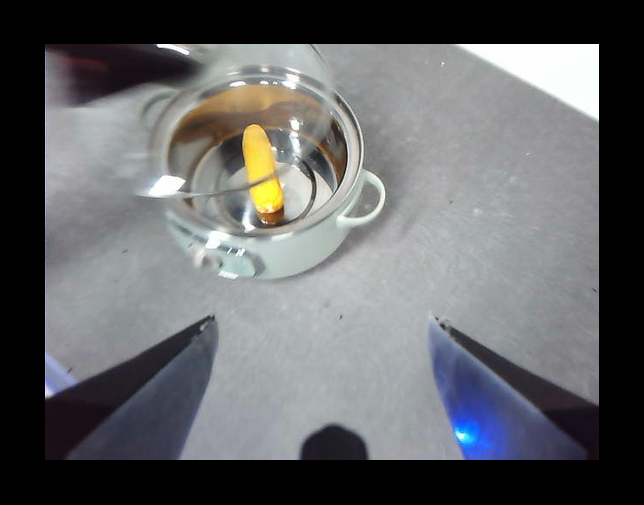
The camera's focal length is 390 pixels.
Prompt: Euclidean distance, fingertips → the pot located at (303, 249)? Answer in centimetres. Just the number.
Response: 30.5

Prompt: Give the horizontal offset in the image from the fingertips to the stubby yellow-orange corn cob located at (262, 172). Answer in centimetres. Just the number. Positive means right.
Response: -7.8

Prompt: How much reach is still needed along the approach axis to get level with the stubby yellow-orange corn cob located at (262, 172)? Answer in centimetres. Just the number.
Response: 34.5

